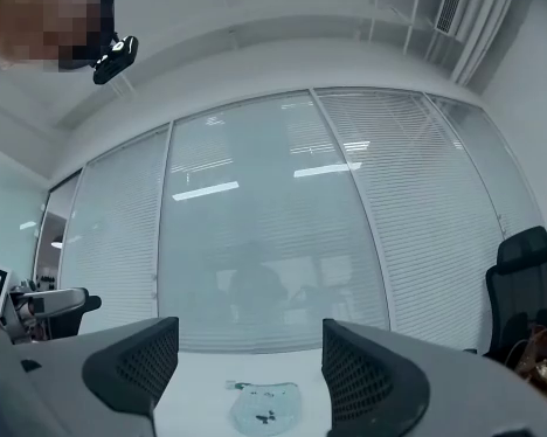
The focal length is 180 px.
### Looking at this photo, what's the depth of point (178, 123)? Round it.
It's roughly 46 in from the lens.

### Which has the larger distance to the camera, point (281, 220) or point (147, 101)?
Point (147, 101) is deeper.

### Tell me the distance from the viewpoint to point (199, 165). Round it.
The camera is 39 in from point (199, 165).

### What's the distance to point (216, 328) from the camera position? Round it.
Around 26 in.

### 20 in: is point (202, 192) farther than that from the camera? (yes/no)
Yes

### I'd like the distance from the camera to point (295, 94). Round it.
It's 47 in away.

